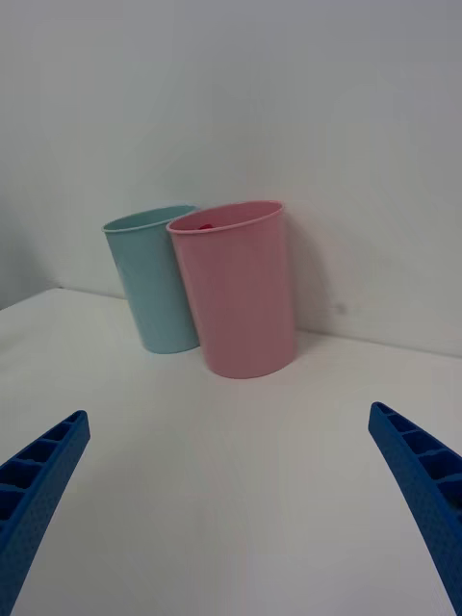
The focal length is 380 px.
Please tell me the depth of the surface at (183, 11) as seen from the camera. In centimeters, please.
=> 51.8 cm
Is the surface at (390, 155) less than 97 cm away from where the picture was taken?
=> Yes
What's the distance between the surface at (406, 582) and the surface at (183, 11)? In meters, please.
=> 0.690 m
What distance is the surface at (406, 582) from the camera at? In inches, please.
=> 10.9 in
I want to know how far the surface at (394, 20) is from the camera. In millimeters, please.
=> 386 mm
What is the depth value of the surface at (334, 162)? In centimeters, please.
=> 49.1 cm
